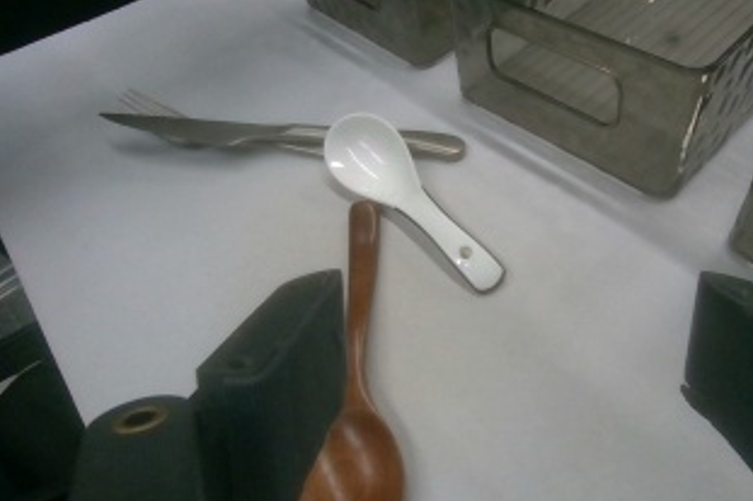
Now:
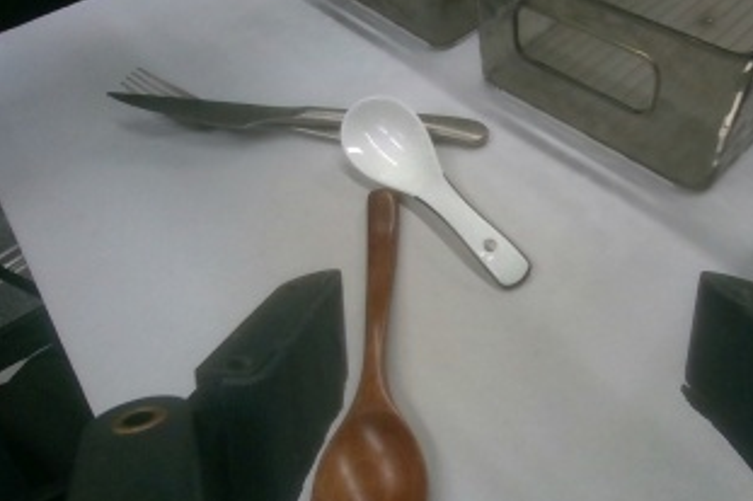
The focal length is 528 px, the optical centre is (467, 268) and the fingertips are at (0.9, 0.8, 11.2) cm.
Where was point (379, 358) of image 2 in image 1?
[358, 361]
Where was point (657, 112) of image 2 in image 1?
[622, 125]
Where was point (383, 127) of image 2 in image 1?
[365, 142]
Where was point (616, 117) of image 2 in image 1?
[586, 130]
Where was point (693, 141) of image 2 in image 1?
[659, 151]
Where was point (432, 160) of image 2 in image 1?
[411, 173]
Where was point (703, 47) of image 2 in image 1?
[660, 63]
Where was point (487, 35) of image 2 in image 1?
[464, 54]
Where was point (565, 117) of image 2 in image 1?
[538, 131]
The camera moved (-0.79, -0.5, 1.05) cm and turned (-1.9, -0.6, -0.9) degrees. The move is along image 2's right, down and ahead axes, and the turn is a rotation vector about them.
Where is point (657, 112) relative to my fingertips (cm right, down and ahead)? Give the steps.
Same point in image 1: (622, 125)
Lens distortion: small
Without the rotation = (622, 125) rotated by (1.9, 0.6, 0.9) degrees = (632, 108)
Disparity in x = 632 − 657 = -25 px
Pixels from centre = 632 − 467 = 165 px
Depth = (focal length × move right − pixels from centre × move ahead) / disparity = (528 × (-0.79) − 165 × 1.05) / (-25) = (-417.12 − 173.25) / (-25) = -590.37 / (-25) = 23.6 cm
Right of the camera = (x − centre x) × depth / focal length = (657 − 467) × 23.6 / 528 = 8.5 cm
Down from the camera = (y − centre y) × depth / focal length = (112 − 268) × 23.6 / 528 = -7.0 cm
Offset = (right, down, depth) − fingertips = (8.5, -7.0, 23.6) − (0.9, 0.8, 11.2) = (7.6, -7.8, 12.4) cm
Between the fingers? no
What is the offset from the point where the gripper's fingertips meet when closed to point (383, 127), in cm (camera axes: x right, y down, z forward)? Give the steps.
Same point in image 1: (365, 142)
Lens distortion: small
Without the rotation = (365, 142) rotated by (1.9, 0.6, 0.9) degrees = (372, 122)
Disparity in x = 372 − 383 = -11 px
Pixels from centre = 372 − 467 = -95 px
Depth = (focal length × move right − pixels from centre × move ahead) / disparity = (528 × (-0.79) − (-95) × 1.05) / (-11) = (-417.12 − (-99.75)) / (-11) = -317.37 / (-11) = 28.9 cm
Right of the camera = (x − centre x) × depth / focal length = (383 − 467) × 28.9 / 528 = -4.6 cm
Down from the camera = (y − centre y) × depth / focal length = (127 − 268) × 28.9 / 528 = -7.7 cm
Offset = (right, down, depth) − fingertips = (-4.6, -7.7, 28.9) − (0.9, 0.8, 11.2) = (-5.5, -8.5, 17.7) cm
Between the fingers? no
